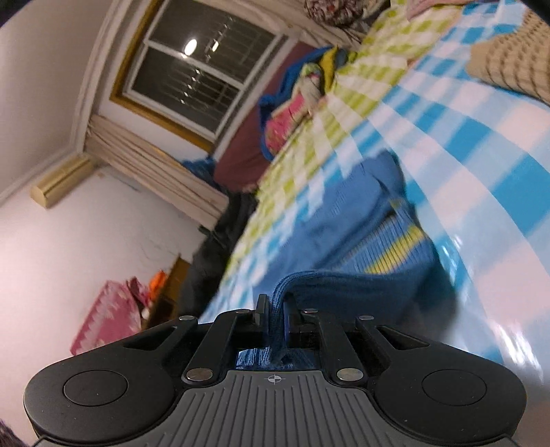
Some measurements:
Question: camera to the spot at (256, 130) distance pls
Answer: 2.08 meters

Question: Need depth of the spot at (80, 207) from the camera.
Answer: 2.02 meters

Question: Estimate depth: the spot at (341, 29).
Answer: 1.43 meters

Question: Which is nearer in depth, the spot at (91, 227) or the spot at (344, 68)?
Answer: the spot at (344, 68)

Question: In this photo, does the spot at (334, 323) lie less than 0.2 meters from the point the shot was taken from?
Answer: yes

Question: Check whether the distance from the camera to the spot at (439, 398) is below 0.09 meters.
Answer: yes

